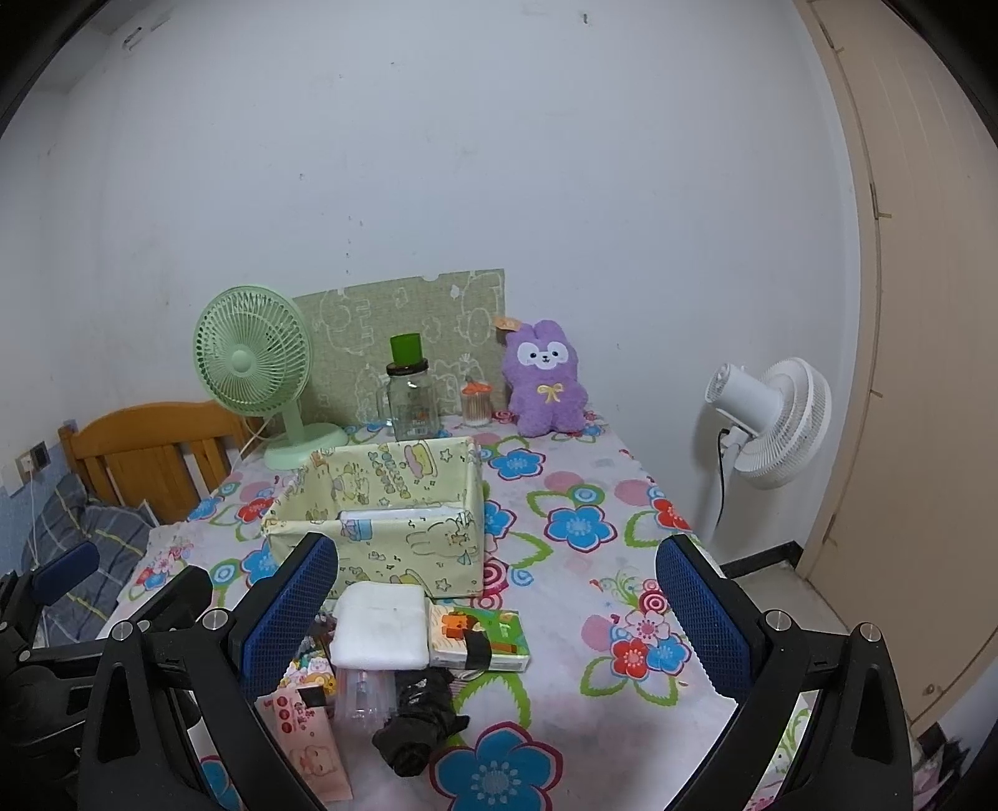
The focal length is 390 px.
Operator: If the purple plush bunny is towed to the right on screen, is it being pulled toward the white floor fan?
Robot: yes
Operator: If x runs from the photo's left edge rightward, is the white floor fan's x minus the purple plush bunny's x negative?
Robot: no
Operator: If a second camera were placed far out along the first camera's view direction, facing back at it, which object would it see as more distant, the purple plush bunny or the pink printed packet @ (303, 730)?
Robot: the pink printed packet
